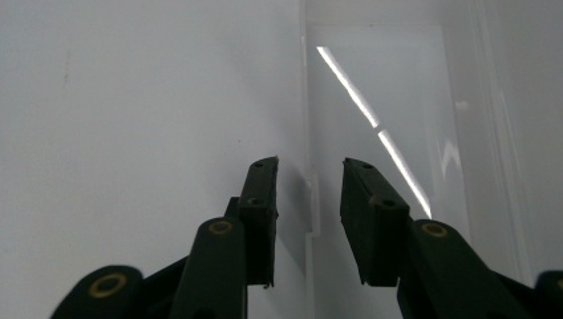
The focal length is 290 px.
What's the distance from my viewpoint to the spot at pixel <356, 113>? Answer in a sentence. Answer: Relative to the camera, the spot at pixel <356, 113> sits at a depth of 12.7cm.
How far back from the lens is the spot at pixel <153, 91>? Answer in a sentence. Answer: In camera coordinates, the spot at pixel <153, 91> has a depth of 13.0cm.
Check which of the spot at pixel <519, 200> and the spot at pixel <444, 242> is farther from the camera. Answer in a sentence. Answer: Depth comparison of the spot at pixel <519, 200> and the spot at pixel <444, 242>: the farther is the spot at pixel <519, 200>.
Camera-to-spot at pixel <324, 152> range? Answer in a sentence. Answer: Measured from the camera, the spot at pixel <324, 152> is 12.3cm away.
Find the depth of the spot at pixel <101, 212>. Answer in a sentence. Answer: The distance between the lens and the spot at pixel <101, 212> is 11.9cm.
